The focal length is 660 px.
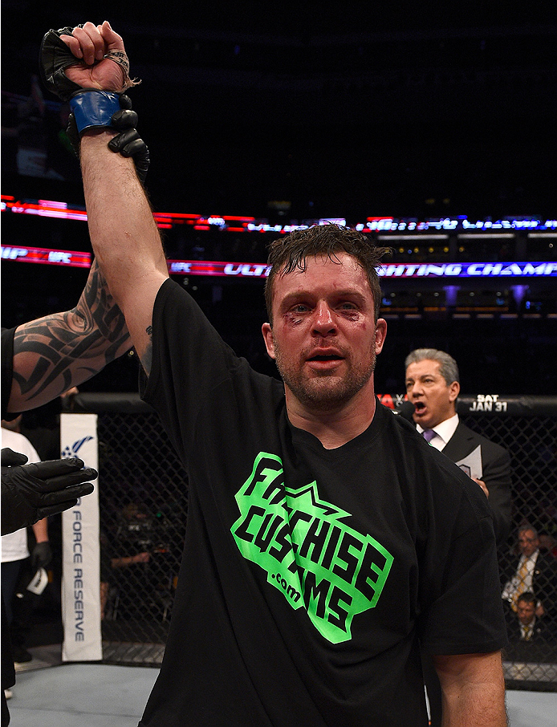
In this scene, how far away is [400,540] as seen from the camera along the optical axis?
107 centimetres

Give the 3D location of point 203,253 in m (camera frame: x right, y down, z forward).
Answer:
(-1.39, -2.02, 12.12)

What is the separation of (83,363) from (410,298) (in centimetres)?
1092

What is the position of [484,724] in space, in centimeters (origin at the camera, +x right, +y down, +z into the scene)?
(34, 60, 109)

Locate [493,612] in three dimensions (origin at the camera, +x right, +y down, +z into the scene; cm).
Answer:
(36, 42, 110)

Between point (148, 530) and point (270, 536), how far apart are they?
382cm

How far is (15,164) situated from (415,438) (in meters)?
10.9

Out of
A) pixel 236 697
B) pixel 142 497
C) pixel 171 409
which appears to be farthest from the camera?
pixel 142 497

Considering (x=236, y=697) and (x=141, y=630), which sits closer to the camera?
(x=236, y=697)

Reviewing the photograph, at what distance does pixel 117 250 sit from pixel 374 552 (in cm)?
70

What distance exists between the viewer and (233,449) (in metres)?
1.17

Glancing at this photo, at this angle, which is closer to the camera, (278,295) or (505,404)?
(278,295)

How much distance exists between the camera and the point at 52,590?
4.85 meters

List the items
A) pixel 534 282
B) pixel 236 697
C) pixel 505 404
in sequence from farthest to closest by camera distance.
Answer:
pixel 534 282 → pixel 505 404 → pixel 236 697

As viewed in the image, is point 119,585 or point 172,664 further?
point 119,585

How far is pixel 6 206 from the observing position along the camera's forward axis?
10.6 m

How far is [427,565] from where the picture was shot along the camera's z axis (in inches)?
42.9

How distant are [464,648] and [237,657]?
37 centimetres

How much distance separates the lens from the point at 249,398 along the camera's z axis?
123cm

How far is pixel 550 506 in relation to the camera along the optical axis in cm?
523

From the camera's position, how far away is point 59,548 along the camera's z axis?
14.3 feet

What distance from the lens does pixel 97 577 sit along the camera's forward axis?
3.60 metres

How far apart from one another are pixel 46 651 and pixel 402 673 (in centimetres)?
343
